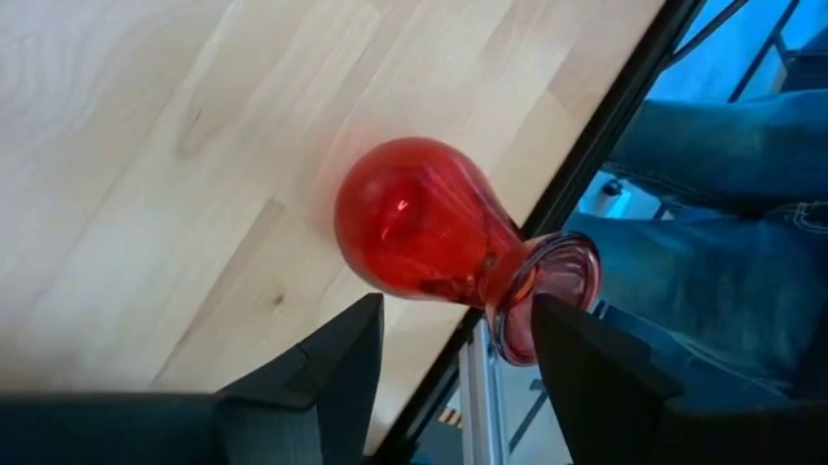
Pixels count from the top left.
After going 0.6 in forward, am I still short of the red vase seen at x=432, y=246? yes
